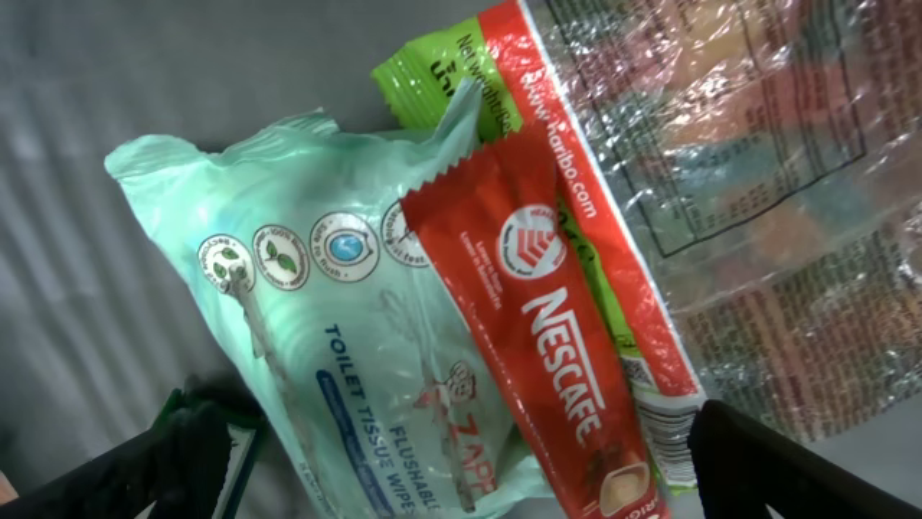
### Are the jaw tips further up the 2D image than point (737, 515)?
Yes.

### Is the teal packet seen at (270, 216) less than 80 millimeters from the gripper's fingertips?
yes

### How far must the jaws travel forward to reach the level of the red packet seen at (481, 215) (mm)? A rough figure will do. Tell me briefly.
Around 12 millimeters forward.

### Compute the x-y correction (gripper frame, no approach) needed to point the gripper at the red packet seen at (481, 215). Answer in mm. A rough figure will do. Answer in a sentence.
You'd move 5 millimeters right and 41 millimeters up.

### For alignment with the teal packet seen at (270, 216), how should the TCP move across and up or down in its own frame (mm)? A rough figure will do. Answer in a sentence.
Shift 37 millimeters left and 39 millimeters up.

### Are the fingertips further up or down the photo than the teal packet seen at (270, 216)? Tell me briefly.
In the photo, the fingertips appear further down.

